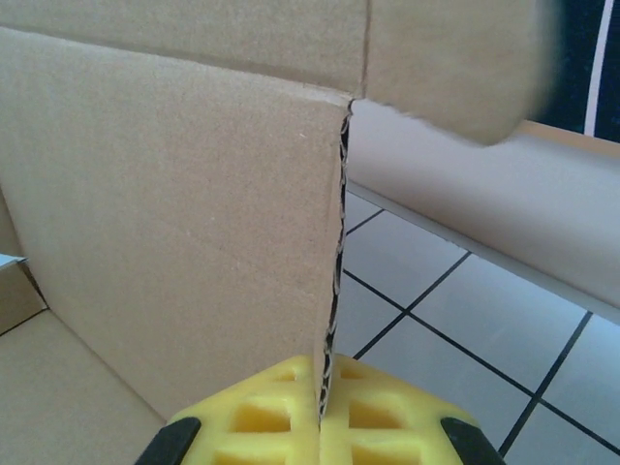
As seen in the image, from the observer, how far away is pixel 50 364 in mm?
272

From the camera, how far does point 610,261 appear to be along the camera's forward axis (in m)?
0.30

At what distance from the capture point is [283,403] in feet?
0.23

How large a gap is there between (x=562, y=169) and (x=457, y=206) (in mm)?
100

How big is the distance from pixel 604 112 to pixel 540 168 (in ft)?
0.19

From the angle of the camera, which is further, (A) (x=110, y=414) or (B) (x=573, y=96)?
(B) (x=573, y=96)

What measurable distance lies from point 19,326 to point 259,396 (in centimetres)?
32.0

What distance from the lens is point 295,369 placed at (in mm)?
81

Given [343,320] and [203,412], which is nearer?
[203,412]

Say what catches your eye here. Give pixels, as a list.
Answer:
- box panel (174,223)

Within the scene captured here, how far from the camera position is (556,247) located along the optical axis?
1.063ft

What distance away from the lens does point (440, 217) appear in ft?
1.31

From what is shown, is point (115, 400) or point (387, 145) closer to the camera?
point (115, 400)

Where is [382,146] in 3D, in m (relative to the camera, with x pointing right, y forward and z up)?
(0.080, 0.422, 0.099)

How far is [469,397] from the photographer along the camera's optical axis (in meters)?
0.24

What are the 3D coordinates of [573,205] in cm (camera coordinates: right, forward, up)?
(21.0, 30.1, 2.4)

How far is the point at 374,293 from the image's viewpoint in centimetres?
31.4

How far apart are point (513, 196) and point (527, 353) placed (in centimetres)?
13.9
